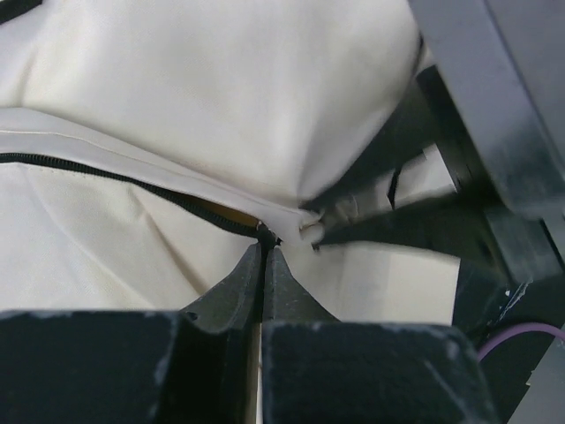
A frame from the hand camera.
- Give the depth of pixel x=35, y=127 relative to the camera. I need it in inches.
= 8.4
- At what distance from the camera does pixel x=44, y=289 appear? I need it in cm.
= 21.0
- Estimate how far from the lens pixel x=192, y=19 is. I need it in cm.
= 21.6
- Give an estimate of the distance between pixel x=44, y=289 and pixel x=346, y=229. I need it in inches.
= 7.3
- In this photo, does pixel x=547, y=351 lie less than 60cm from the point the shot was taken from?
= Yep
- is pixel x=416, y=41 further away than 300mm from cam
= Nope
